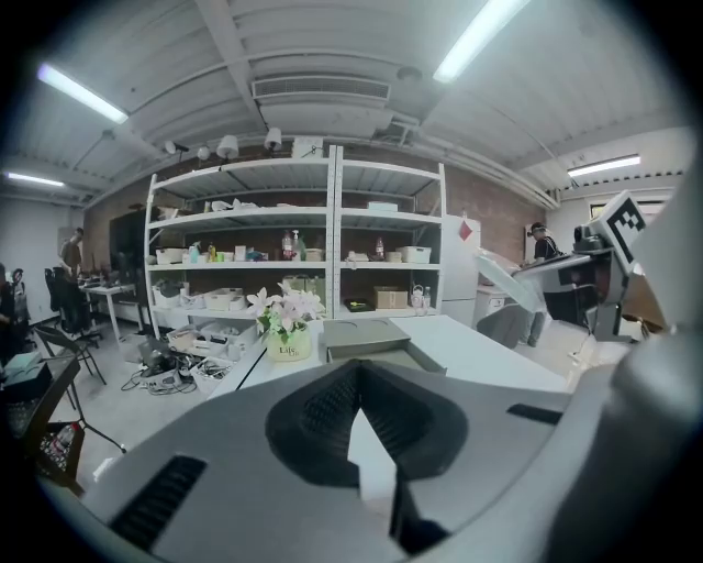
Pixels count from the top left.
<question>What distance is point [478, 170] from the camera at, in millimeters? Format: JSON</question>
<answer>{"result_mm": 1849}</answer>
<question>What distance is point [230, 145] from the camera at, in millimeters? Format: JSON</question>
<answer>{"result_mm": 1034}</answer>
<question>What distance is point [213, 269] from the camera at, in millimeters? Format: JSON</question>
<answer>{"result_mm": 1682}</answer>
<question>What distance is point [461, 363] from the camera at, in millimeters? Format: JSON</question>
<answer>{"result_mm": 380}</answer>
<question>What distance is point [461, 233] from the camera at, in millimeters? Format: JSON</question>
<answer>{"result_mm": 1470}</answer>
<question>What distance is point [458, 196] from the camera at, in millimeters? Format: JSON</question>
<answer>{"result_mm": 2065}</answer>
